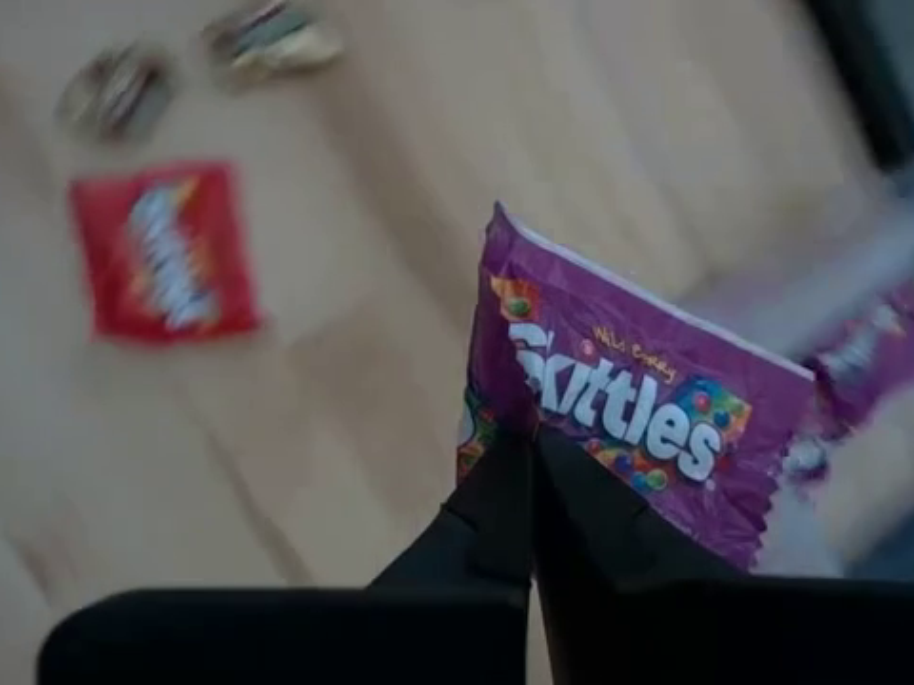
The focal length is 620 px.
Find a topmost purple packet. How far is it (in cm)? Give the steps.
Position in the image: (678, 402)
Edges: (473, 339), (783, 445)
Span in pixels = √((783 − 473)² + (445 − 339)²) = 328 px
Physical span ≈ 6.6 cm
Depth = focal length × physical span ÷ span in pixels = 620 × 6.6 ÷ 328 = 12.5 cm
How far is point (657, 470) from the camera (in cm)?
11.6
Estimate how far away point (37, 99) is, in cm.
25.8
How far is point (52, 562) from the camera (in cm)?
25.9
